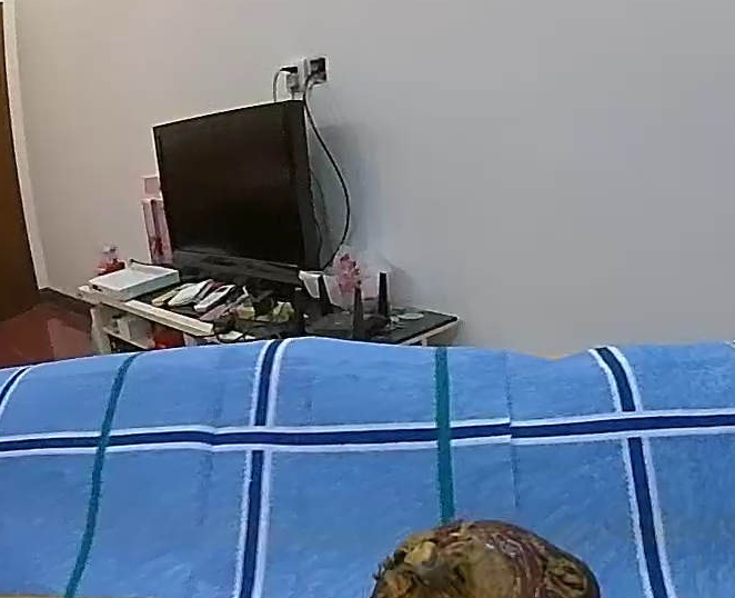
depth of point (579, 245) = 134cm.
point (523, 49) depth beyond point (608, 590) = 111cm.
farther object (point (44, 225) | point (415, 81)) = Point (44, 225).
